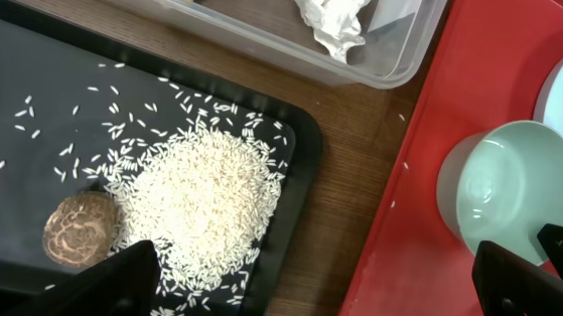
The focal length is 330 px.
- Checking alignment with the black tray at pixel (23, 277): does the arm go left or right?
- Left
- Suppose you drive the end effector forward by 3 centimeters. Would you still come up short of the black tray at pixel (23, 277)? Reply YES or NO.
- YES
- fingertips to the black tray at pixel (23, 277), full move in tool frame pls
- Left by 19.3 centimeters; down by 10.0 centimeters; forward by 8.0 centimeters
